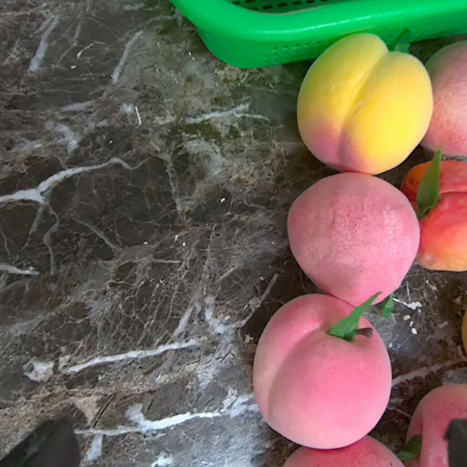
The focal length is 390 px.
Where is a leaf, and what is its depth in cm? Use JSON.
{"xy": [429, 185], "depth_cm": 24.1}
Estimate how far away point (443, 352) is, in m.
0.285
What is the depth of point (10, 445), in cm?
22.8
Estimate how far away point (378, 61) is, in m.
0.225
